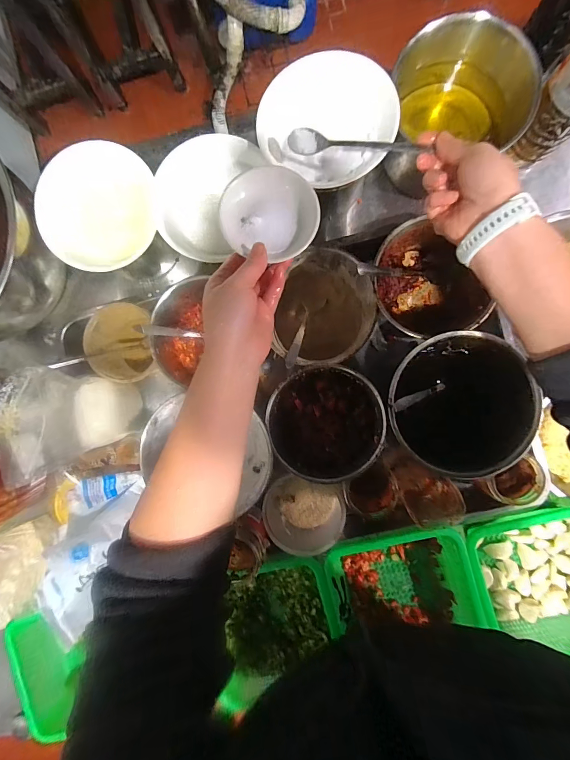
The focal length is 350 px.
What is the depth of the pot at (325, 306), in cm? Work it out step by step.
Edge pixels: (324, 247), (324, 365)
Physical size: about 15.2 cm
Apparent size = 365 - 247 = 118 px
Distance from the camera = focal length * physical size / apparent size = 350 * 15.2 / 118 = 45.1 cm
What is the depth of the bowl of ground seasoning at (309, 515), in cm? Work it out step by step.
Edge pixels: (261, 515), (346, 515)
Physical size: about 11.1 cm
Apparent size = 346 - 261 = 85 px
Distance from the camera = focal length * physical size / apparent size = 350 * 11.1 / 85 = 45.7 cm
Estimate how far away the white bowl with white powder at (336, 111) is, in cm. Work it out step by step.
Edge pixels: (255, 119), (400, 119)
Physical size: about 16.3 cm
Apparent size = 400 - 255 = 145 px
Distance from the camera = focal length * physical size / apparent size = 350 * 16.3 / 145 = 39.3 cm
